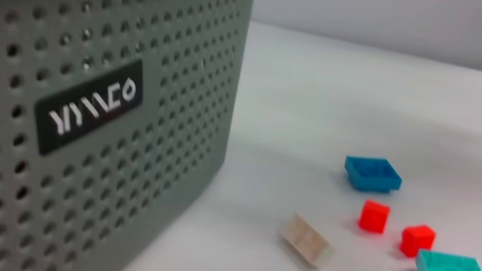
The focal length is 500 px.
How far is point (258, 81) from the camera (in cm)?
57.2
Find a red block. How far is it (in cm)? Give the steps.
Position in the image: (374, 215)
Edge pixels: (369, 230), (378, 203)
Size in pixels = √((378 - 369)² + (230 - 203)²) = 28 px
Actual size ≈ 1.8 cm
Distance = focal length × actual size / size in pixels = 500 × 1.8 / 28 = 32.1 cm
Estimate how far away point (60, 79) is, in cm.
17.5
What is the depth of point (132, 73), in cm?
21.0
